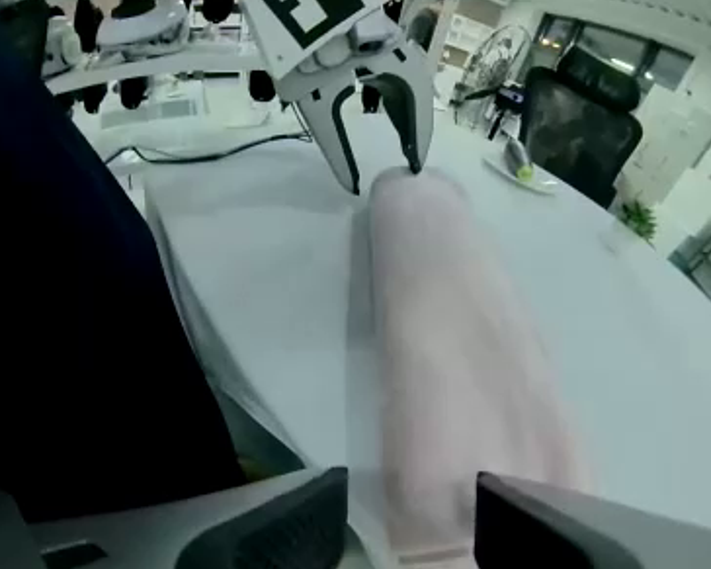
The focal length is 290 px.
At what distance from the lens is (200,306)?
202 mm

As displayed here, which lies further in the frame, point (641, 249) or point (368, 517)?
point (641, 249)

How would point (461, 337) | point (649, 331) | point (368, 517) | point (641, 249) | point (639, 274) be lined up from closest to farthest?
1. point (368, 517)
2. point (461, 337)
3. point (649, 331)
4. point (639, 274)
5. point (641, 249)

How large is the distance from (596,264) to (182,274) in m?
0.460

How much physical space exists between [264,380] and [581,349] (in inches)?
9.98

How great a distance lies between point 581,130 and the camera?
0.865m

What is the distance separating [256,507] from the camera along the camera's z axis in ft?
0.205

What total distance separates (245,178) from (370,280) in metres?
0.199

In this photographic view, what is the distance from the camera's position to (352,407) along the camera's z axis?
0.517 ft

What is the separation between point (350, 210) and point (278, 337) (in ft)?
0.532

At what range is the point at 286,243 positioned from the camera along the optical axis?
252 millimetres

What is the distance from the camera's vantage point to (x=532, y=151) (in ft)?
3.151

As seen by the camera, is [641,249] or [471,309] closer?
[471,309]

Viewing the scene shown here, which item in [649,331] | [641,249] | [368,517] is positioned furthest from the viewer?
[641,249]

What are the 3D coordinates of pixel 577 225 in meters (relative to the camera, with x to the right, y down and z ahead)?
(0.341, -0.105, 0.384)

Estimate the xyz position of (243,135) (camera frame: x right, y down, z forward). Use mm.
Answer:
(-167, -218, 419)

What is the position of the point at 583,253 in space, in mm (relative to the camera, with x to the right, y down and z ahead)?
(300, -53, 325)

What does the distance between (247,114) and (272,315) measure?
1.725m

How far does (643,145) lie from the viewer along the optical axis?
2.097 m

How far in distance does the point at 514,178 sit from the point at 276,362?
454mm

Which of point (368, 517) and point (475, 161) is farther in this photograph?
point (475, 161)

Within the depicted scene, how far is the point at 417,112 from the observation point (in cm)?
23.5

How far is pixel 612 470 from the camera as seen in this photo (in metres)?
0.129
